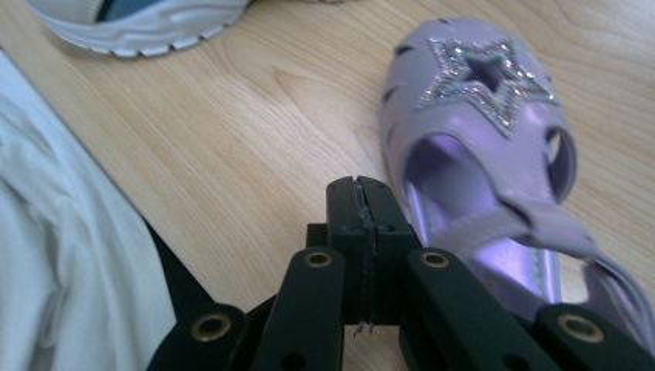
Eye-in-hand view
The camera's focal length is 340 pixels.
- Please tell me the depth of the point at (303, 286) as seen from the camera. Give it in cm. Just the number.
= 6.3
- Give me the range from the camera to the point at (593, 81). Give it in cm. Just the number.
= 16.4
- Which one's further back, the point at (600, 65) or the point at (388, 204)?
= point at (600, 65)
